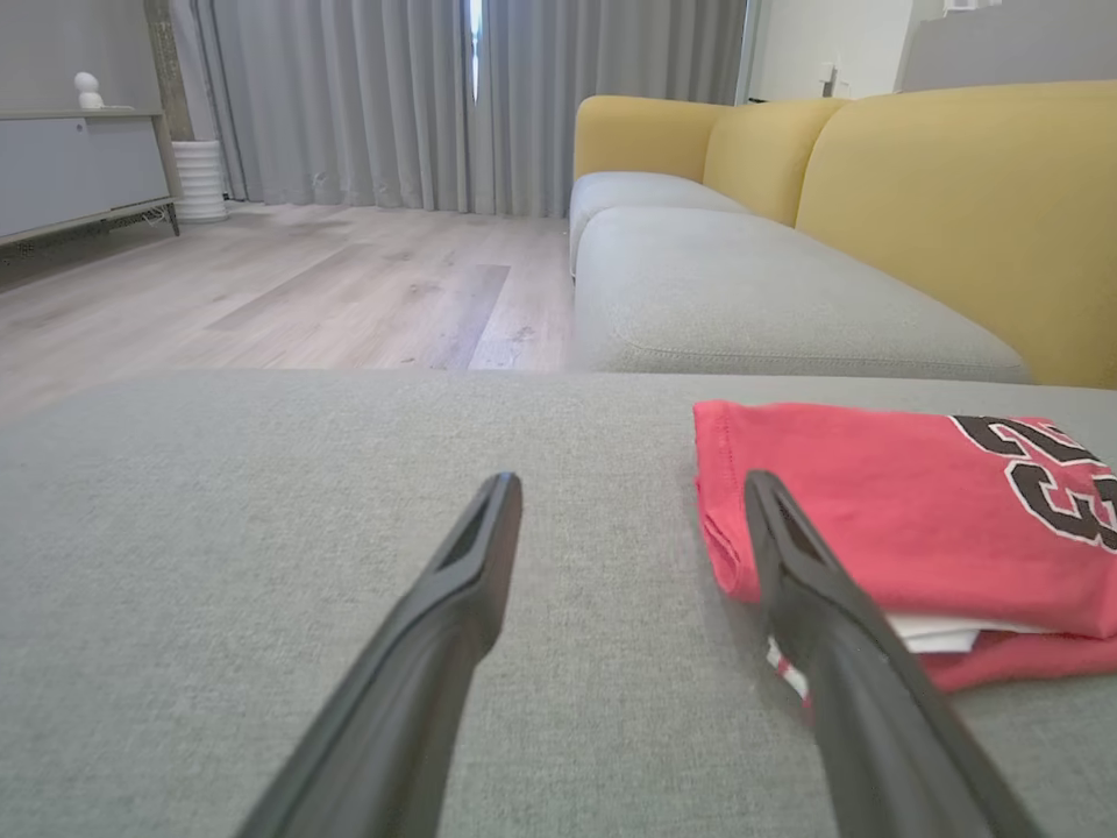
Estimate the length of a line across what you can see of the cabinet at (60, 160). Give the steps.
Physical size ≈ 32.2 cm
Edge pixels: (51, 118), (74, 221)
Apparent size = √((74 - 51)² + (221 - 118)²) = 106 px
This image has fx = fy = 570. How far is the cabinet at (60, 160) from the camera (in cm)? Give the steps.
Distance from the camera = focal length · physical size / apparent size = 570 · 32.2 / 106 = 173.2 cm
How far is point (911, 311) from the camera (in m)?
0.750
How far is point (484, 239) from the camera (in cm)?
274.2
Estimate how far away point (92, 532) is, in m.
0.242
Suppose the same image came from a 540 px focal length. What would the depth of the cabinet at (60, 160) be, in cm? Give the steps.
Distance from the camera = focal length · physical size / apparent size = 540 · 32.2 / 106 = 164.0 cm
